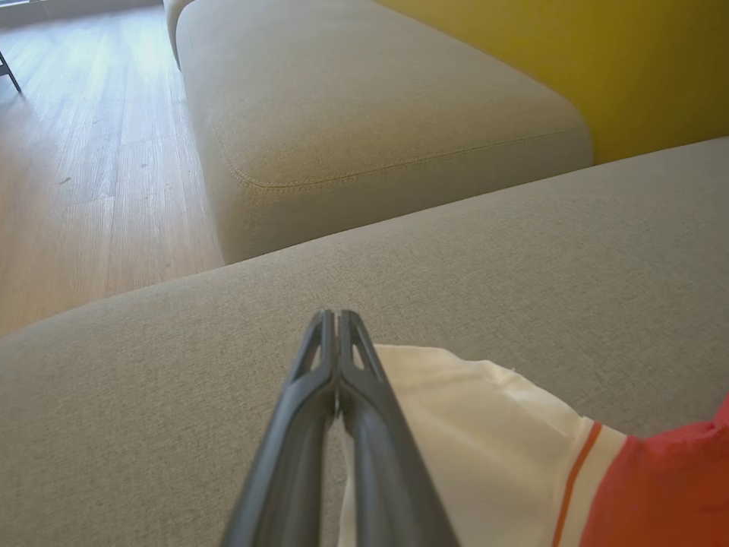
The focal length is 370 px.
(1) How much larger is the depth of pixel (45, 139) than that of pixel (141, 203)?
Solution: about 24.7 centimetres
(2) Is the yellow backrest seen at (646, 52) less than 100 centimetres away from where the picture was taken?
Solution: yes
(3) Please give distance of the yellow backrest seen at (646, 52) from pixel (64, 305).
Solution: about 107.8 centimetres
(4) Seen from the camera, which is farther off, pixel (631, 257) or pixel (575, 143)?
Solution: pixel (575, 143)
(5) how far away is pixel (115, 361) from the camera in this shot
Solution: about 22.1 centimetres
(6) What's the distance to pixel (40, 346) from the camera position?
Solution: about 23.7 centimetres
